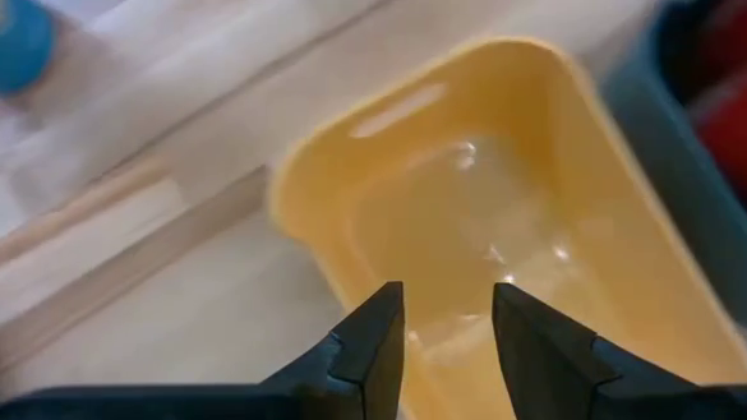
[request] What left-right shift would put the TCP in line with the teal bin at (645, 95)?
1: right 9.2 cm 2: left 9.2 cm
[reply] 1
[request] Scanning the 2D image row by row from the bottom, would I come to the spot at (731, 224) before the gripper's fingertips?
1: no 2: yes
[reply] 1
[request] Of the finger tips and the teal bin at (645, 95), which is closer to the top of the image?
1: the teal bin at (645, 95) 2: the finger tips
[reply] 1
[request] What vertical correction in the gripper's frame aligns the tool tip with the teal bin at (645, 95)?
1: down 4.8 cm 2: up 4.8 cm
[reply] 2
